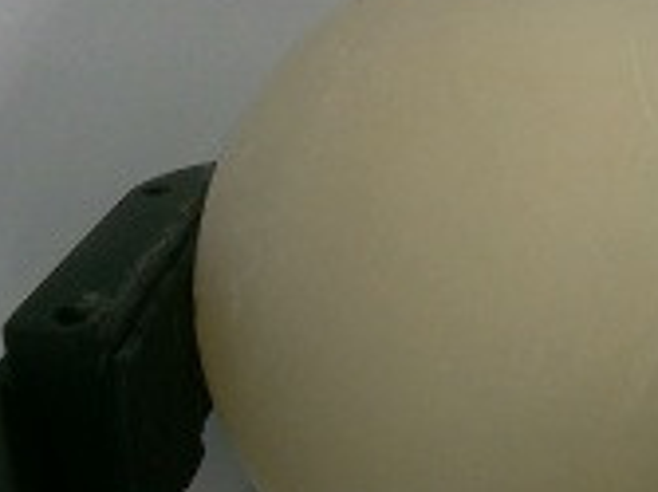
Along the camera's viewing axis, the point at (72,415) is 0.070 metres out.
The camera depth at the point at (139,253) is 0.079 metres.
The vector from the point at (92,297) to the point at (470,17) has a length of 0.040 metres.
Looking through the camera, the point at (466,328) is about 0.069 metres away.
